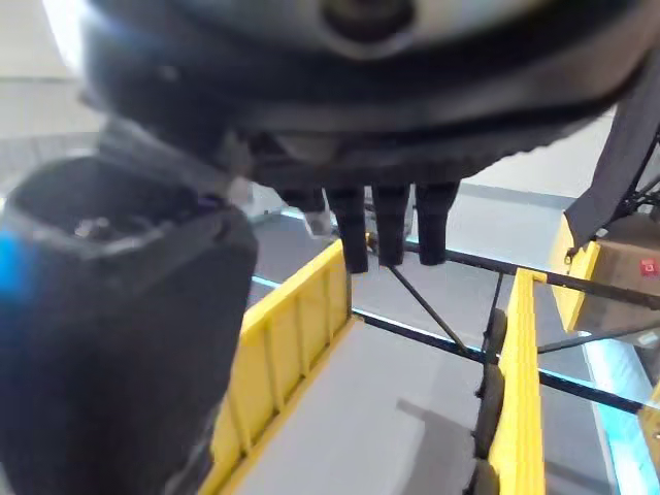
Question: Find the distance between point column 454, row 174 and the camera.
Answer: about 8.2 centimetres

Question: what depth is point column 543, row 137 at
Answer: about 7.1 centimetres

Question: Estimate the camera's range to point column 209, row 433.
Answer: about 7.0 centimetres

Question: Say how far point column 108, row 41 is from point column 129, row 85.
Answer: about 0.7 centimetres

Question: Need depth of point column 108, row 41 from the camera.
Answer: about 5.2 centimetres

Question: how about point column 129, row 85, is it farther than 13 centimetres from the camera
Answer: no

